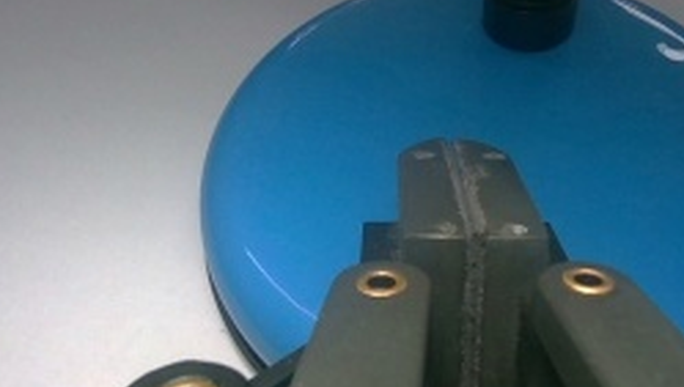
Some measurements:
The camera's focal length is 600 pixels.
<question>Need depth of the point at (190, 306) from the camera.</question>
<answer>About 150 millimeters</answer>
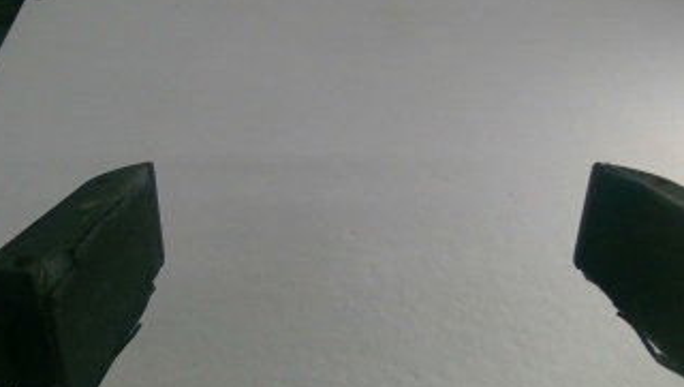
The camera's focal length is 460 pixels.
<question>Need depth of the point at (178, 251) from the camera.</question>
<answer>About 157 millimeters</answer>
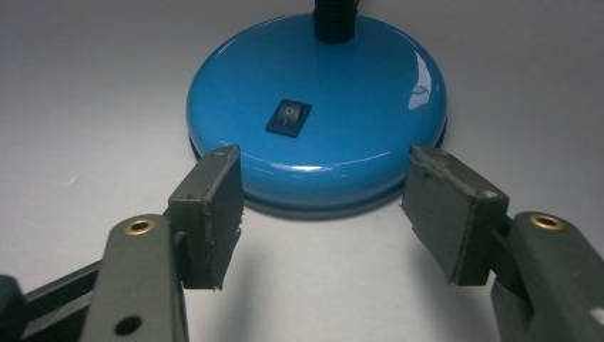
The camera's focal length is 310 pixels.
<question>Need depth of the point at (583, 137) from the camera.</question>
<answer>About 161 millimeters</answer>
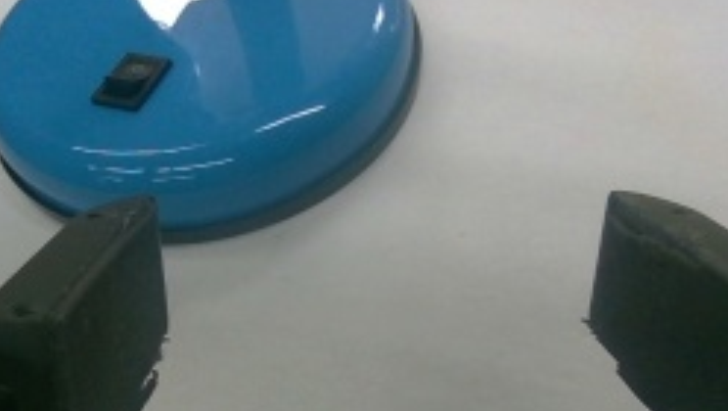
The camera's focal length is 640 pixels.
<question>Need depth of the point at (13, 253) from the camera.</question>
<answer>About 178 millimeters</answer>
